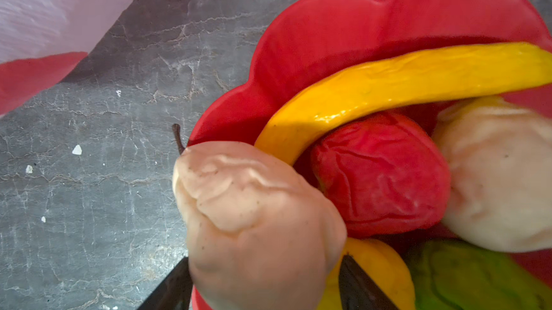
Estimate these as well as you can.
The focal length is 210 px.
(1) What's the forward offset of the banana at pixel 407,82 from the fingertips along the tool axis?
Solution: 2.0 inches
(2) Is the tool tip left of the red plate at pixel 325,30? Return a boolean.
Solution: true
(3) Sideways, where's the banana at pixel 407,82 compared to the fingertips?
Solution: 3.0 inches to the right
